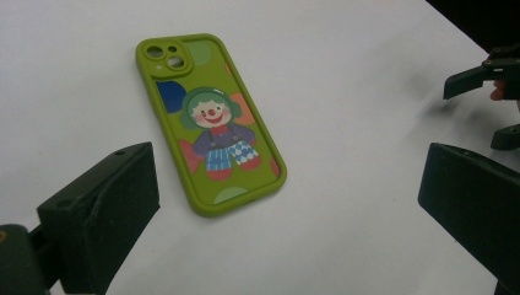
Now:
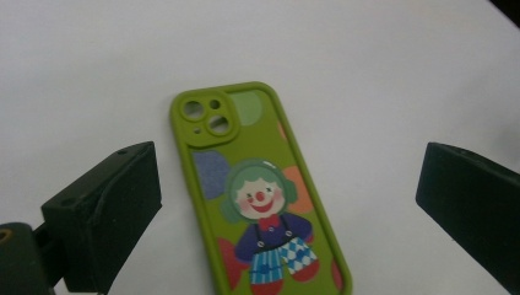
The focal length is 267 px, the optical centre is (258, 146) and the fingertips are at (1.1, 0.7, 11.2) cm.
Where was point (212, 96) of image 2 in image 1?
[170, 43]
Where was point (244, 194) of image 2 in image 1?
[199, 111]
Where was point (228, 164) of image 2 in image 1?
[185, 90]
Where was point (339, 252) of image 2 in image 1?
[276, 151]
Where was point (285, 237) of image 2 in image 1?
[232, 140]
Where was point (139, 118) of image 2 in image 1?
[110, 61]
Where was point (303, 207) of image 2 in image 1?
[246, 120]
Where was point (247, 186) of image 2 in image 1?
[201, 105]
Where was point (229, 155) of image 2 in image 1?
[186, 84]
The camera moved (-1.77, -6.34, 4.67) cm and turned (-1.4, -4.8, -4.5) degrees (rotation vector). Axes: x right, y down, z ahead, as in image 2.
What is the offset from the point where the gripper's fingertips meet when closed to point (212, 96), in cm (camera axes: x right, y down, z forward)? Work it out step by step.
In image 1: (170, 43)
Lens distortion: small
With the camera's turn undone = (170, 43) rotated by (1.4, 4.8, 4.5) degrees = (202, 32)
Disparity in y = 32 - 96 = -64 px
Pixels from centre = 32 - 146 = -114 px
Depth = (focal length * move down - pixels from centre * move ahead) / disparity = (267 * (-6.34) - (-114) * 4.67) / (-64) = (-1692.78 - (-532.38)) / (-64) = -1160.4 / (-64) = 18.1 cm
Right of the camera = (x - centre x) * depth / focal length = (212 - 258) * 18.1 / 267 = -3.1 cm
Down from the camera = (y - centre y) * depth / focal length = (96 - 146) * 18.1 / 267 = -3.4 cm
Offset = (right, down, depth) - fingertips = (-3.1, -3.4, 18.1) - (1.1, 0.7, 11.2) = (-4.2, -4.1, 6.9) cm
Between the fingers? no
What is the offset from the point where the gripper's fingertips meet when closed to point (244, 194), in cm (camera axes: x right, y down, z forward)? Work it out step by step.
In image 1: (199, 111)
Lens distortion: small
With the camera's turn undone = (199, 111) rotated by (1.4, 4.8, 4.5) degrees = (225, 101)
Disparity in y = 101 - 194 = -93 px
Pixels from centre = 101 - 146 = -45 px
Depth = (focal length * move down - pixels from centre * move ahead) / disparity = (267 * (-6.34) - (-45) * 4.67) / (-93) = (-1692.78 - (-210.15)) / (-93) = -1482.63 / (-93) = 15.9 cm
Right of the camera = (x - centre x) * depth / focal length = (244 - 258) * 15.9 / 267 = -0.8 cm
Down from the camera = (y - centre y) * depth / focal length = (194 - 146) * 15.9 / 267 = 2.9 cm
Offset = (right, down, depth) - fingertips = (-0.8, 2.9, 15.9) - (1.1, 0.7, 11.2) = (-1.9, 2.2, 4.7) cm
Between the fingers? no
